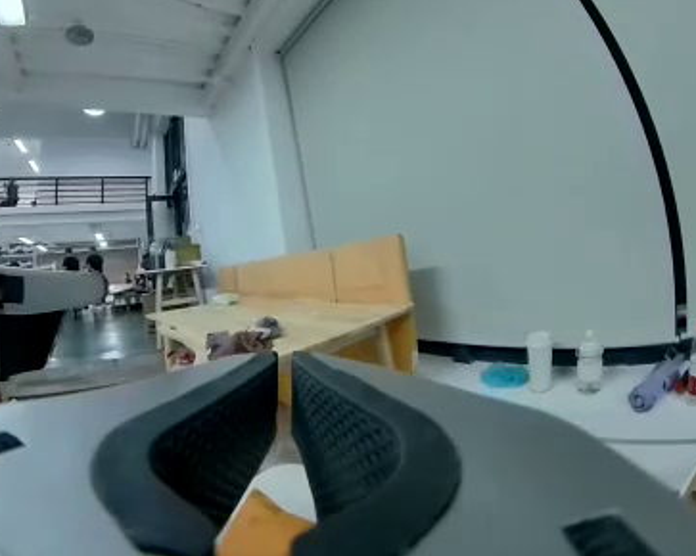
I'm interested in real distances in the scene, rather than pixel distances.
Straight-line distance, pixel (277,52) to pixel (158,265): 2.2 meters.
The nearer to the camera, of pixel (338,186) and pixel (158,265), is pixel (338,186).
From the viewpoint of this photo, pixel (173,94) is 2.2 meters away.
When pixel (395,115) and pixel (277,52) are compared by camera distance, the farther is pixel (277,52).
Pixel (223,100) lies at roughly 2.2 meters from the camera.
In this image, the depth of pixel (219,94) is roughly 2.3 meters.
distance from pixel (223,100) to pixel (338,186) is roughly 1.7 meters
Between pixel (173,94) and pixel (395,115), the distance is 2.4 meters.
